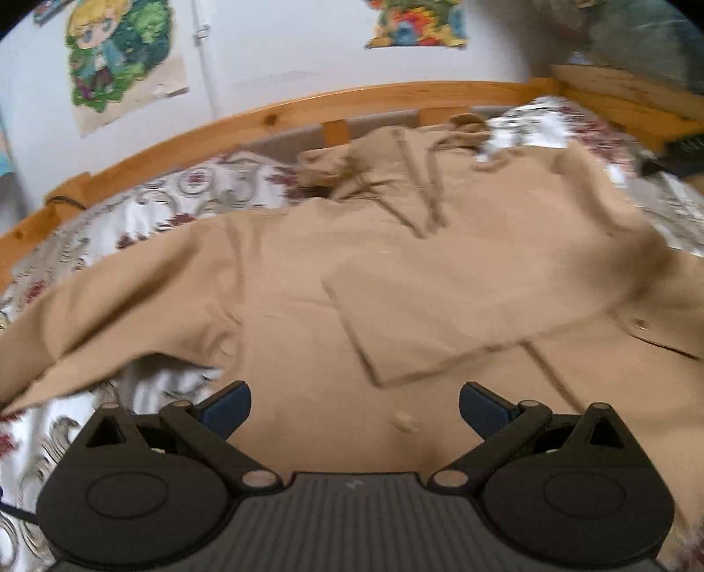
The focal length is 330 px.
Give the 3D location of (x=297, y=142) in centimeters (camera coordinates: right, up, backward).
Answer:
(-10.5, 29.0, -53.3)

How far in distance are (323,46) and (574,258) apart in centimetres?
56.7

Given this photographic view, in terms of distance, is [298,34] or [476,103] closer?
[298,34]

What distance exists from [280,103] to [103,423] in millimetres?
561

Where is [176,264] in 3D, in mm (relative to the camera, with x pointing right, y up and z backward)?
(-189, 41, -307)

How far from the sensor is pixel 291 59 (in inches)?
18.97

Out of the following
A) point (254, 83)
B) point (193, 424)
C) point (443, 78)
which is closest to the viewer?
point (193, 424)

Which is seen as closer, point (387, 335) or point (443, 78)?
point (387, 335)

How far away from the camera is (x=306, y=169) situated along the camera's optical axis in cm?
43.3

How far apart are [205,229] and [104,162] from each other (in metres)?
0.409

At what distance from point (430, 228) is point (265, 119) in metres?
0.349

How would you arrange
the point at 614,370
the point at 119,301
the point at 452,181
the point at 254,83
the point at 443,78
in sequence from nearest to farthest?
the point at 614,370 → the point at 119,301 → the point at 452,181 → the point at 254,83 → the point at 443,78

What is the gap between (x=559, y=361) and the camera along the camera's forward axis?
228 mm

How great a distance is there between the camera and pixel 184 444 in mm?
70

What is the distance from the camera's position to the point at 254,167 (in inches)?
19.34

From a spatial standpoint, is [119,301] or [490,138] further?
[490,138]

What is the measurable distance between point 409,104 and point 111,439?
63.2 cm

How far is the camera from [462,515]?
4.7cm

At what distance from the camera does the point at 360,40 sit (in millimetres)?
485

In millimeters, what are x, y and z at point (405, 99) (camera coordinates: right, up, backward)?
(93, 377, -513)

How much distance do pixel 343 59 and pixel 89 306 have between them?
0.592 meters

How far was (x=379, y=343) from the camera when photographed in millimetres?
275

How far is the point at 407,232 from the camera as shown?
37.8cm
